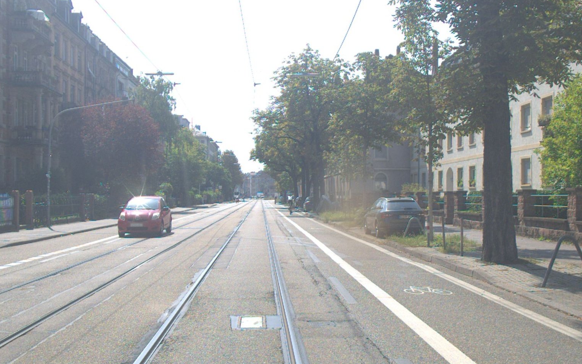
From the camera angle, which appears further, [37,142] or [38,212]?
[37,142]

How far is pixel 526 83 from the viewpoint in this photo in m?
13.2

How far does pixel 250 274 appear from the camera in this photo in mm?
12040

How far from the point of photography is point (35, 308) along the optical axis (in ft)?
27.0

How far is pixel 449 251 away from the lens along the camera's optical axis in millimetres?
16323

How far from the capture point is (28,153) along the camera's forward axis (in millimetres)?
43867

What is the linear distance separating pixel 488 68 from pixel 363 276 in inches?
189

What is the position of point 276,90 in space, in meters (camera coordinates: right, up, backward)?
(-1.26, 7.57, -53.66)

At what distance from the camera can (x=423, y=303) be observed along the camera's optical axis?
8945 millimetres

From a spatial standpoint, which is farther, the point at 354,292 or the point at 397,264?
the point at 397,264

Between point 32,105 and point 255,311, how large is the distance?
136 ft

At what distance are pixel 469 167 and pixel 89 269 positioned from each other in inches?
1461

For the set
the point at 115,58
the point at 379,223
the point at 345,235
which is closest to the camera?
the point at 379,223

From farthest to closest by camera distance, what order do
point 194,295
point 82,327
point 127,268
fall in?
1. point 127,268
2. point 194,295
3. point 82,327

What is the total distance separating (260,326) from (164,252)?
411 inches

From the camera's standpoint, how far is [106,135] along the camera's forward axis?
47761 mm

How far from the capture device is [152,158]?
47.8m

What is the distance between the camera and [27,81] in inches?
1633

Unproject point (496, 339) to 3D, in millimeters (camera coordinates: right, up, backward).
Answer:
(2214, -1620, -6662)

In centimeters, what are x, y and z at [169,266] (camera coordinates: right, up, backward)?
(-265, -176, -1348)

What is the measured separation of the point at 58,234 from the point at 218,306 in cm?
1946

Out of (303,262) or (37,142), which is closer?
(303,262)

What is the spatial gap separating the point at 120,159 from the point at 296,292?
38388 mm
